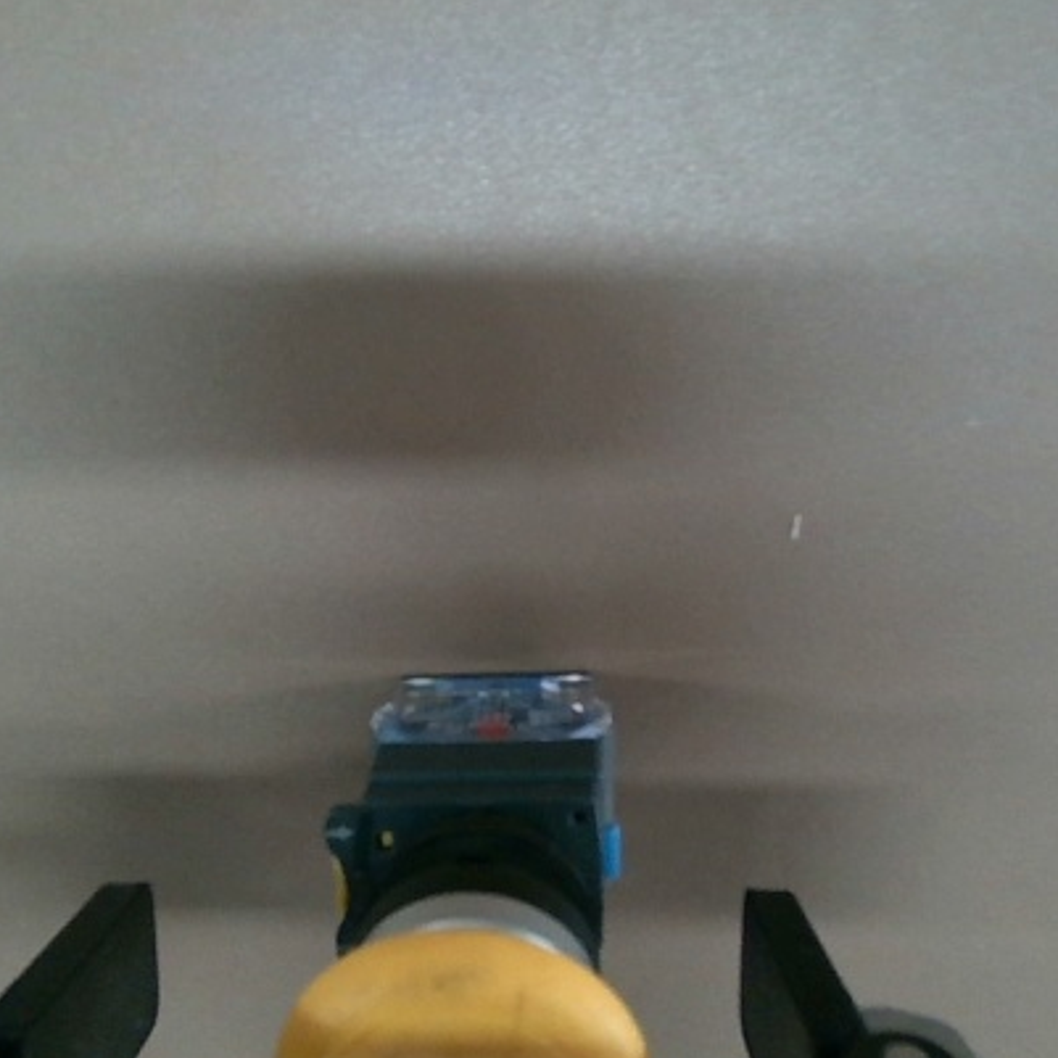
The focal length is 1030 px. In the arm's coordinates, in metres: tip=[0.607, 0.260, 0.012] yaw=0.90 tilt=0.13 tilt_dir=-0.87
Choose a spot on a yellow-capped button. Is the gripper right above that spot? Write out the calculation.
Yellow-capped button: pixel (463, 1048)
Going straight down, the gripper lands at: (464, 876)
Gap right in the picture ~ 0.007 m
Gap up in the picture ~ 0.028 m (measured in the arm's xy plane; from this camera angle, the point appears below the landing spot)
Picture right, in the arm's axes = (cos(yaw), sin(yaw)) = (cos(0.90), sin(0.90)) = (0.622, 0.783)
Picture up, in the arm's axes = (-sin(yaw), cos(yaw)) = (-0.783, 0.622)
Move = gap right * picture right + gap up * picture up = 0.007 * (0.622, 0.783) + 0.028 * (-0.783, 0.622) = (-0.018, 0.023) m
Goal = tip + move = (0.607, 0.260) + (-0.018, 0.023) = (0.589, 0.283) m
Length of the move = sqrt((-0.018)**2 + 0.023**2) = 0.029 m
Lined up (within 0.02 m)? 0.029 >= 0.02, so no
